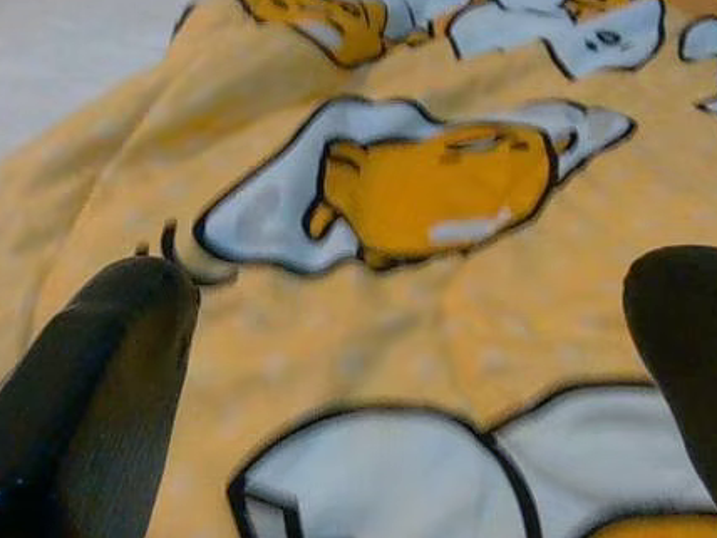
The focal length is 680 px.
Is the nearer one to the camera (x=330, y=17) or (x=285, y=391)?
(x=285, y=391)

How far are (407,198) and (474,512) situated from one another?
173 mm

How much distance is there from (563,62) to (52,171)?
1.123 feet

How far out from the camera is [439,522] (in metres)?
0.229

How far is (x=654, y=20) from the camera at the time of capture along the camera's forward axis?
1.700 ft

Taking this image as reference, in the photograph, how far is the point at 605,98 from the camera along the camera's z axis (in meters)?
0.433

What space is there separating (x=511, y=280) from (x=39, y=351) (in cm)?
25.5

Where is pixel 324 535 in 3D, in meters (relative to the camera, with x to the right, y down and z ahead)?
(-0.011, 0.088, 0.230)

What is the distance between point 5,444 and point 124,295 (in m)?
0.025

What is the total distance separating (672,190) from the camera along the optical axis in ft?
1.152

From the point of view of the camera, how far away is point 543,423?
24.9cm

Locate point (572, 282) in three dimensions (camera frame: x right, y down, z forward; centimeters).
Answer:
(9.4, 0.6, 30.2)

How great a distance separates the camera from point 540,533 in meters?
0.226

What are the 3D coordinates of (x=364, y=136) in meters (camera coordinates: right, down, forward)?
(0.003, -0.077, 0.394)

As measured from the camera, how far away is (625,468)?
236mm

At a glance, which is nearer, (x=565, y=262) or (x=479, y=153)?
(x=565, y=262)

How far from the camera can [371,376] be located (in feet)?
0.876

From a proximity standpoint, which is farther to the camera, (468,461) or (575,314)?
(575,314)

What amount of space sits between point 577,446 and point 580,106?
0.252 metres

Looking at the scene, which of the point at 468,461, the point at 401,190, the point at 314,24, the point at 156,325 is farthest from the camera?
the point at 314,24

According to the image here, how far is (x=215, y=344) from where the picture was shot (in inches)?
10.76

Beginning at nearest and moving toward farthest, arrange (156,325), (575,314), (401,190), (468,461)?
(156,325)
(468,461)
(575,314)
(401,190)

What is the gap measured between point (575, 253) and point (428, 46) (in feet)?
0.897
